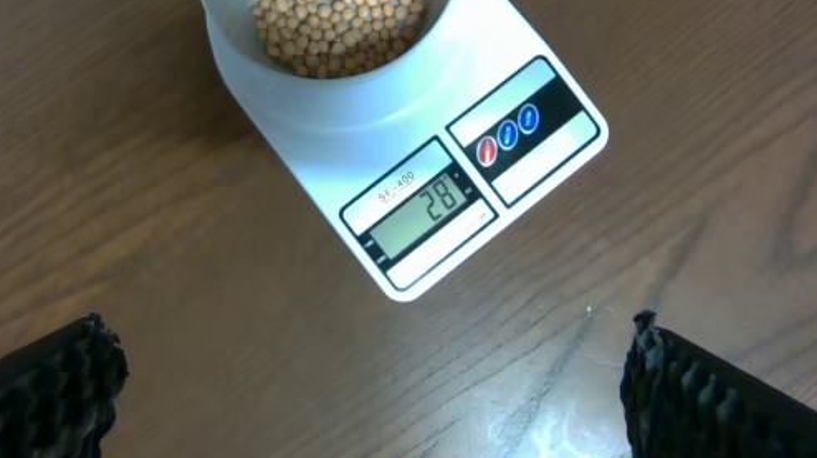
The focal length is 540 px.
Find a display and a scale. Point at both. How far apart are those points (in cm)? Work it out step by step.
Display: pixel (440, 199), depth ≈ 28.6 cm
Scale: pixel (425, 144), depth ≈ 28.7 cm
Offset in the image plane ≈ 3.0 cm
Depth offset = 28.7 - 28.6 = 0.1 cm
Distance = √(offset in the image plane² + depth offset²) = √(3.0² + 0.1²) = 3.0 cm
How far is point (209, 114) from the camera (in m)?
0.316
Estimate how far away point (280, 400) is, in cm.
29.1
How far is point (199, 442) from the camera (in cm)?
29.0
